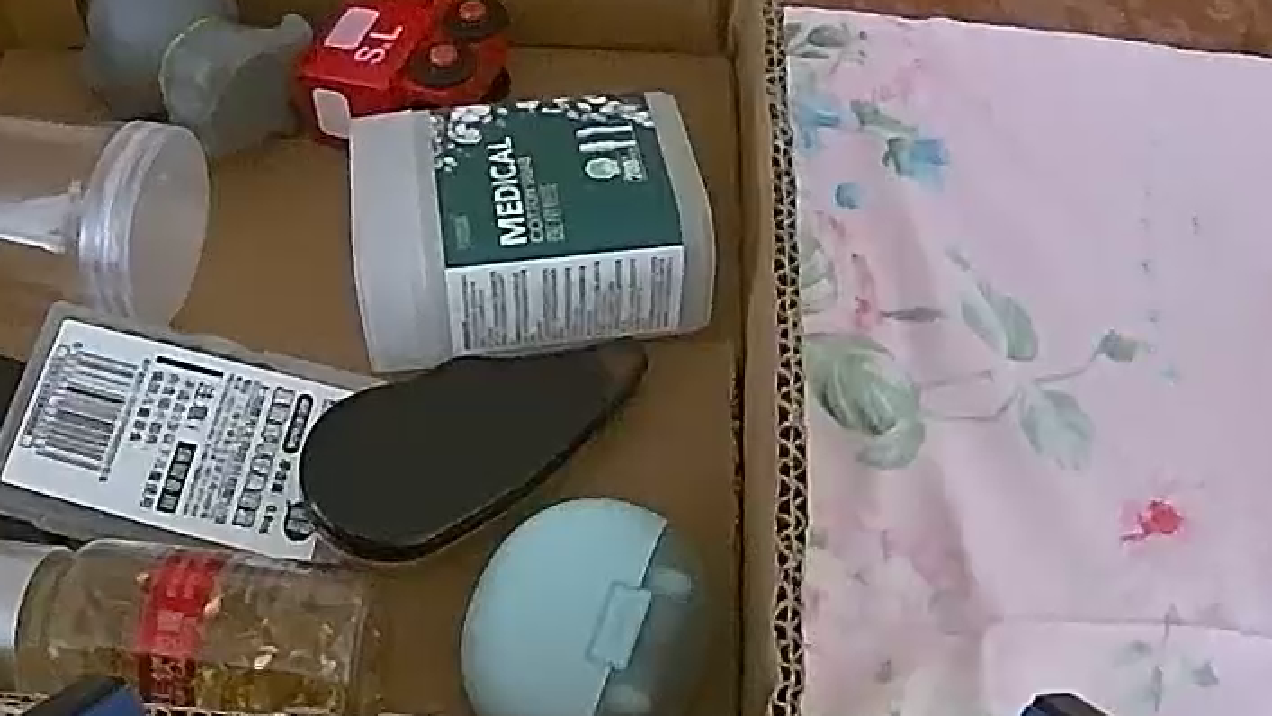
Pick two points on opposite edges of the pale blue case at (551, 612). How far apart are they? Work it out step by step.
True size ≈ 4.7 cm
Edges: (468, 605), (689, 625)
Size in pixels = √((689 - 468)² + (625 - 605)²) = 222 px
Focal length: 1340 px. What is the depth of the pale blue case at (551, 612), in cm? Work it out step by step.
Depth = focal length · true size / size in pixels = 1340 · 4.7 / 222 = 28.4 cm
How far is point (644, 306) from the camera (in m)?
0.311
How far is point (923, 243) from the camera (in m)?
0.375
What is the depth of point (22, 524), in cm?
29.6
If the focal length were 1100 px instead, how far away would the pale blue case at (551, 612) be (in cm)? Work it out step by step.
Depth = focal length · true size / size in pixels = 1100 · 4.7 / 222 = 23.3 cm
